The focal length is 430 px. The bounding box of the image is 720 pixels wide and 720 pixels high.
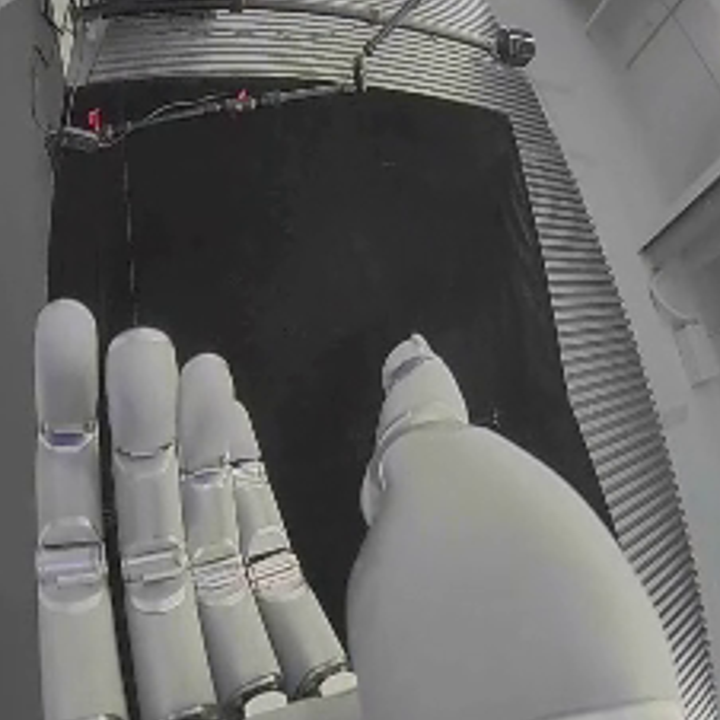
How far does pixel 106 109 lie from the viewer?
846 mm

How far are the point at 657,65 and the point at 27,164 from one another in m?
3.223

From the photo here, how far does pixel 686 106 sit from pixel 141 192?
2885 millimetres

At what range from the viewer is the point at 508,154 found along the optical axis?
137.9 centimetres

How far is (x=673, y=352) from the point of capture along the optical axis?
5.450 ft

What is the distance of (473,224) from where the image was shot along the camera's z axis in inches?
49.63

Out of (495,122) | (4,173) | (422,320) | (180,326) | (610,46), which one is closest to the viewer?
(4,173)

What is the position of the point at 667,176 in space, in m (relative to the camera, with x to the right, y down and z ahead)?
(1.827, -0.948, 2.147)

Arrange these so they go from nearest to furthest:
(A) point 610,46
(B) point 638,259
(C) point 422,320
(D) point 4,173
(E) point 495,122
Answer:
(D) point 4,173 → (C) point 422,320 → (E) point 495,122 → (B) point 638,259 → (A) point 610,46

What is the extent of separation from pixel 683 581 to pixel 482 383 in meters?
1.134

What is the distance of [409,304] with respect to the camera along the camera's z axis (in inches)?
43.75

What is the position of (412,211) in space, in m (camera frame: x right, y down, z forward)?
(0.144, -0.332, 1.177)

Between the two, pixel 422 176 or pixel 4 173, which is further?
pixel 422 176

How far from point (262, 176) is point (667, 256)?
187.8 centimetres

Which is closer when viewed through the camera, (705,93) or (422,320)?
(422,320)

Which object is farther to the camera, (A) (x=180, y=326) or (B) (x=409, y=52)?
(B) (x=409, y=52)

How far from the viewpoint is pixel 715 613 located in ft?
4.325

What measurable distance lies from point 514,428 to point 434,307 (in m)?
0.355

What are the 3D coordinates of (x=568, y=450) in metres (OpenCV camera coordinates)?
(0.656, 0.215, 1.240)

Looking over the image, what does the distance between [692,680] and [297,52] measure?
2.270m

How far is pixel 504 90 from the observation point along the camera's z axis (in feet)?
5.550

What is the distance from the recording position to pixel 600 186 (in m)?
1.809

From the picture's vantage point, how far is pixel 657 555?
50.56 inches
